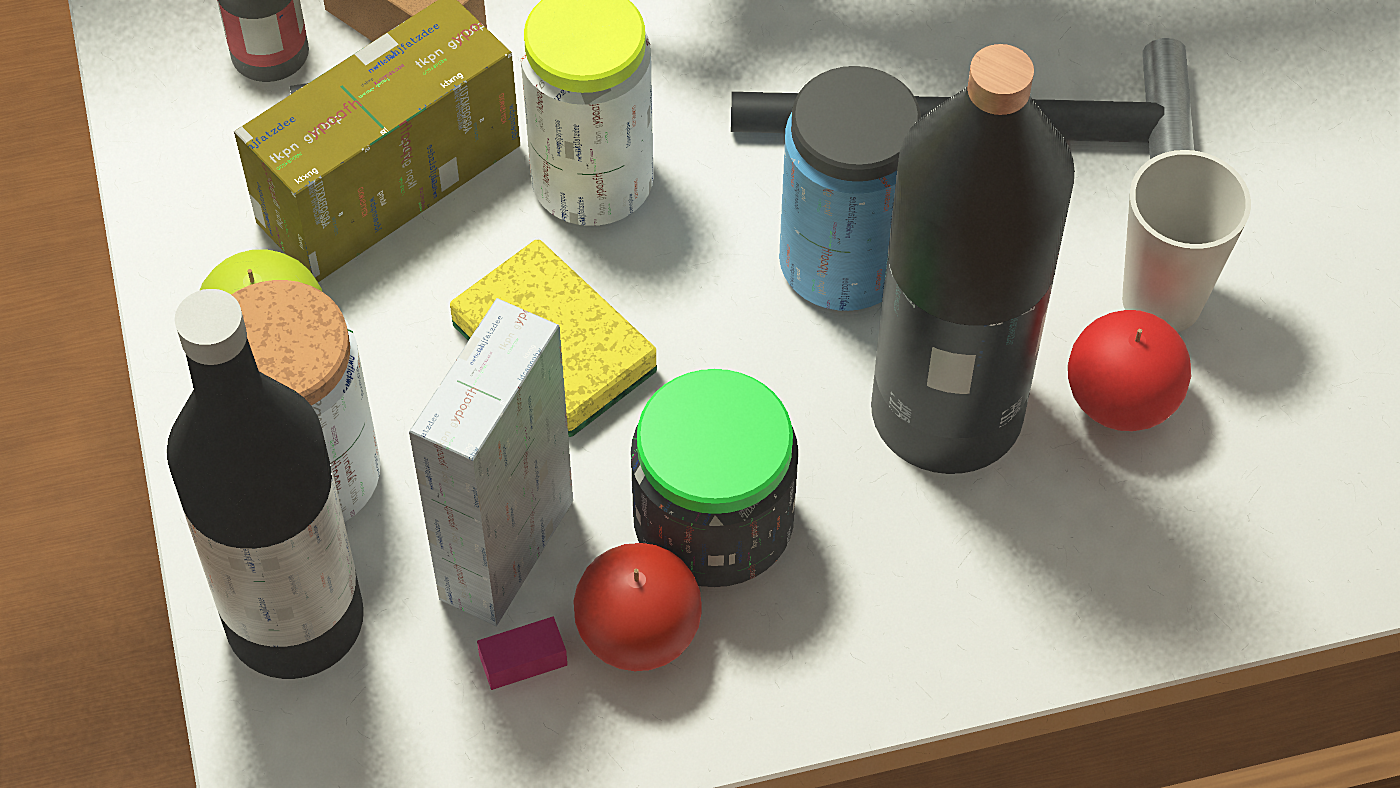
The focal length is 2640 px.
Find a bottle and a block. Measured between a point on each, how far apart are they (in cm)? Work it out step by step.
Bottle: pixel (970, 269), depth ≈ 131.8 cm
Block: pixel (522, 653), depth ≈ 141.3 cm
Offset across the image ≈ 30.5 cm
Depth offset = 141.3 − 131.8 = 9.5 cm
Straight-line distance = √(offset across the image² + depth offset²) = √(30.5² + 9.5²) = 31.9 cm
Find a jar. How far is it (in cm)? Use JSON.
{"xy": [842, 184], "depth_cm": 144.2}
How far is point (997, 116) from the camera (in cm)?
125.7
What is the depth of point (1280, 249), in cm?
157.4
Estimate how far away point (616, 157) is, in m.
1.522
